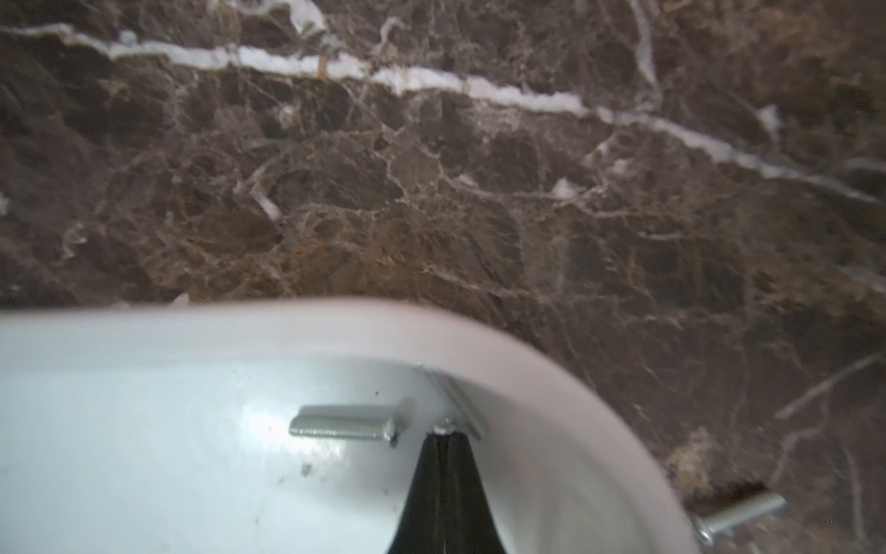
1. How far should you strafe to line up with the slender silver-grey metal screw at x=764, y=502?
right by 112mm
